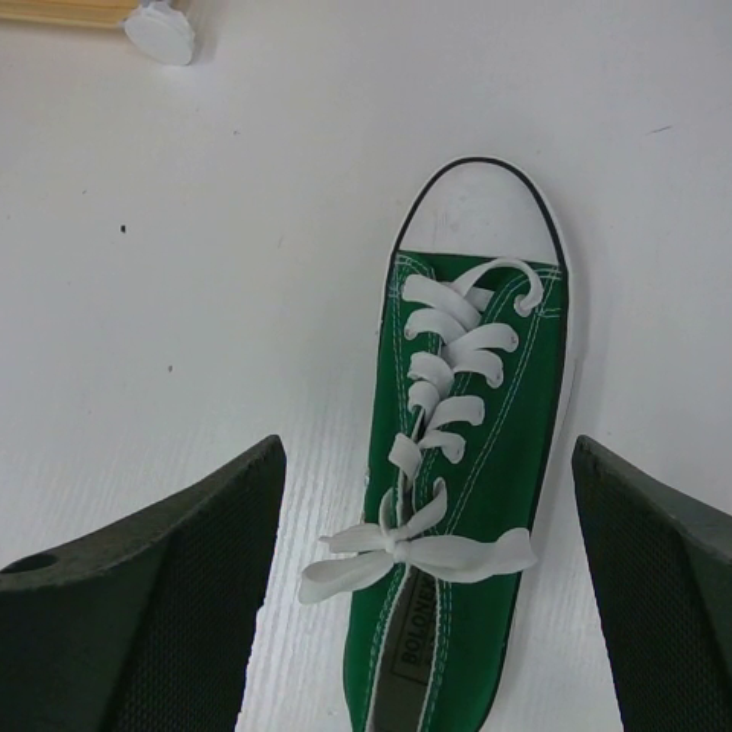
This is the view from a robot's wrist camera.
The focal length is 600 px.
**do the fingertips undershoot the green sneaker when the gripper goes 8.4 cm forward?**
no

**With respect to the picture, does the white round corner connector head down or up to reach the green sneaker?**
down

**Seen from the wrist camera, is moving the green sneaker toward the white round corner connector a move to the right or to the left?**
left

**If the gripper travels 40 cm the way it's pointing, do its fingertips stop short of the point level with the white round corner connector?**
no

